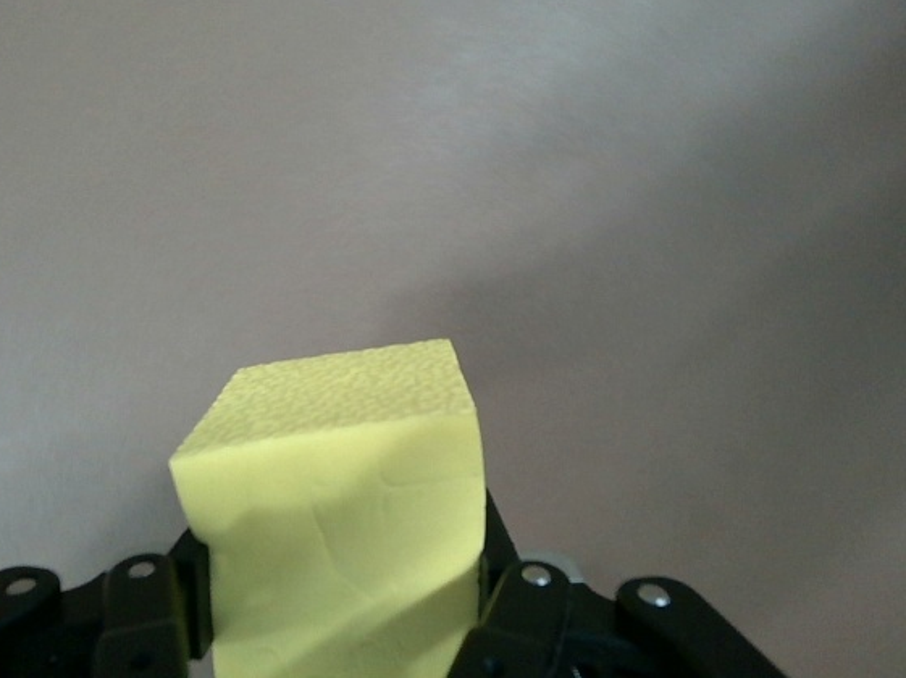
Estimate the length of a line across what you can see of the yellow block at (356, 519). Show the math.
Real size ~ 5.4 cm
Opposite edges: (205, 541), (483, 502)
Size in pixels = sqrt((483 - 205)**2 + (541 - 502)**2) = 281 px
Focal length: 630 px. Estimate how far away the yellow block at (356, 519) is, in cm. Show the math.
Distance from the camera = focal length * real size / size in pixels = 630 * 5.4 / 281 = 12.1 cm
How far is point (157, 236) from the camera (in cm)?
27.3
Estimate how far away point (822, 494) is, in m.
0.30
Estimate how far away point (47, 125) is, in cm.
26.8
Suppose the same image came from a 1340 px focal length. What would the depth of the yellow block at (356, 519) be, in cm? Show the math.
Distance from the camera = focal length * real size / size in pixels = 1340 * 5.4 / 281 = 25.8 cm
